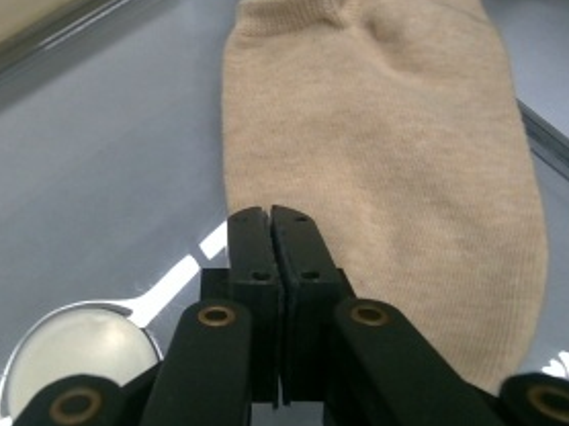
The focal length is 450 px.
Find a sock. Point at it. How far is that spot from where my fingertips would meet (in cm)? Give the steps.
Where the fingertips would meet: at (259, 248), depth ≈ 11.4 cm
Sock: at (375, 134), depth ≈ 11.6 cm
Forward = object depth − fingertip depth = 11.6 − 11.4 = 0.2 cm
Right of the fingertips ≈ 3.1 cm
Down from the fingertips ≈ -3.0 cm
Distance = √(forward² + right² + down²) = √(0.2² + 3.1² + (-3.0)²) = 4.3 cm
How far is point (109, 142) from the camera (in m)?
0.14
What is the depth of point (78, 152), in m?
0.13
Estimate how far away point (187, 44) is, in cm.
15.0
